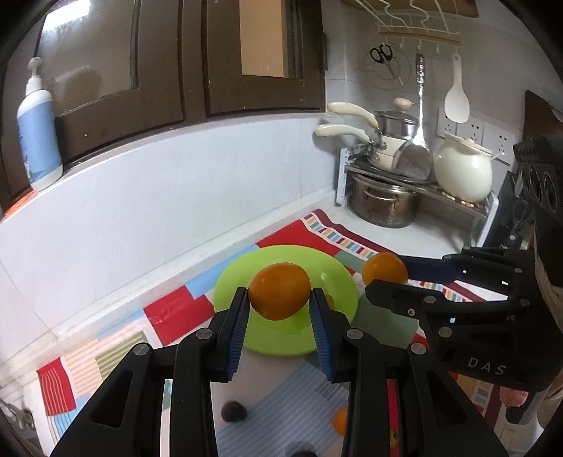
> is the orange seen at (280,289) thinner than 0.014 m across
no
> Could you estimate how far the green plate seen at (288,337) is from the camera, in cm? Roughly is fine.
26 cm
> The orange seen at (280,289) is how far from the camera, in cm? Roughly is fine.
11 cm
